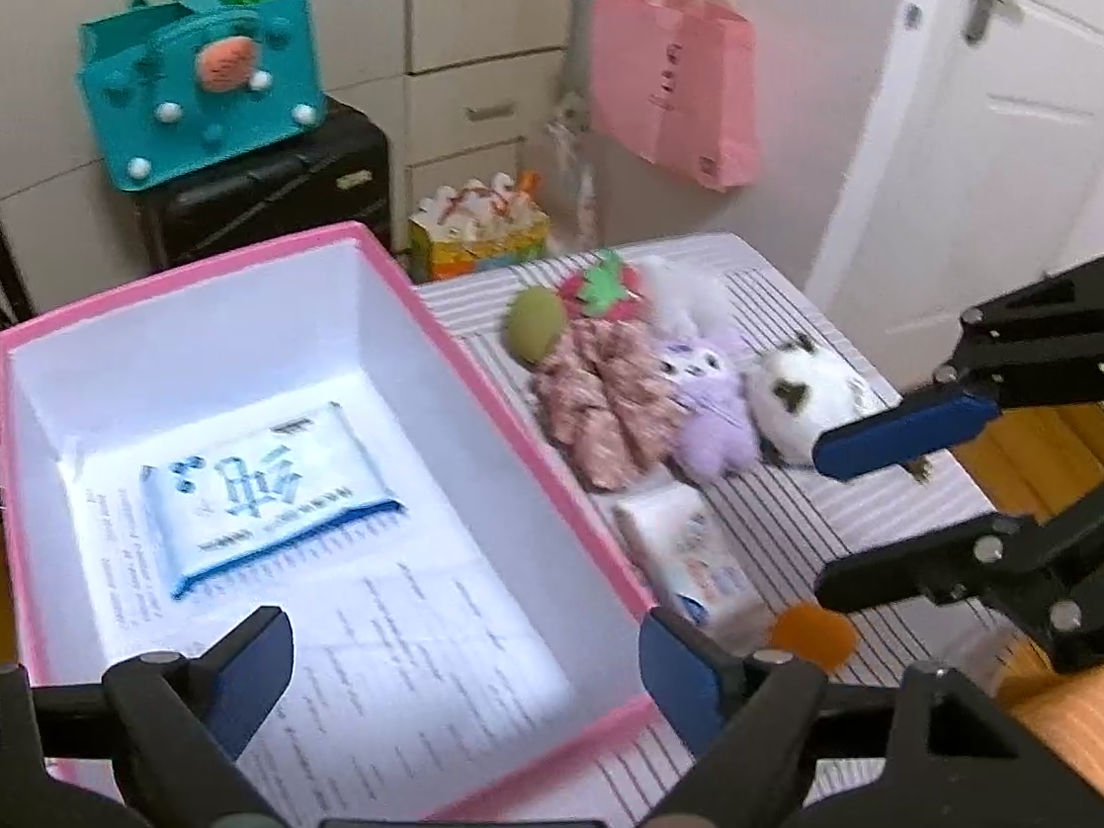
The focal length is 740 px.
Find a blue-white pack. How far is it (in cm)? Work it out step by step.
Pixel: (298, 477)
Opposite edges: (153, 535), (365, 451)
Span in the image = sqrt((365 - 153)^2 + (535 - 451)^2) = 228 px
True span: about 12.1 cm
Distance from the camera = focal length * true span / span in the image = 740 * 12.1 / 228 = 39.3 cm
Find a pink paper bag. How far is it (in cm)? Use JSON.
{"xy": [672, 67], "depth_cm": 94.7}
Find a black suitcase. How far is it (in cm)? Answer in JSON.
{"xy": [326, 174], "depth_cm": 91.6}
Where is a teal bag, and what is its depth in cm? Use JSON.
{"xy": [211, 76], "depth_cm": 73.4}
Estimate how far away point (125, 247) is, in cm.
103.3
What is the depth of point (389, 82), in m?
1.097
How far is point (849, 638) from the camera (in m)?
0.318
